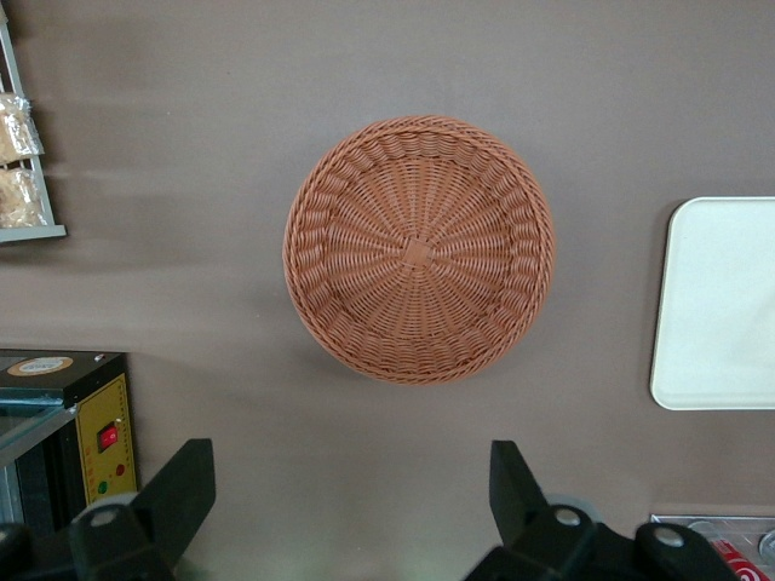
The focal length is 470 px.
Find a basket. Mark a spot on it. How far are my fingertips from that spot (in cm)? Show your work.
Where the fingertips would meet: pixel (355, 447), depth ≈ 16.3 cm
Basket: pixel (418, 251), depth ≈ 55.0 cm
Ahead = object depth - fingertip depth = 55.0 - 16.3 = 38.7 cm
Right of the fingertips ≈ 4.4 cm
Down from the fingertips ≈ -10.6 cm
Straight-line distance = sqrt(ahead^2 + right^2 + down^2) = sqrt(38.7^2 + 4.4^2 + (-10.6)^2) = 40.4 cm
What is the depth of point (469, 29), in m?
0.510
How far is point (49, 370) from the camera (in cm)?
52.5
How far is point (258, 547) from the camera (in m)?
0.656
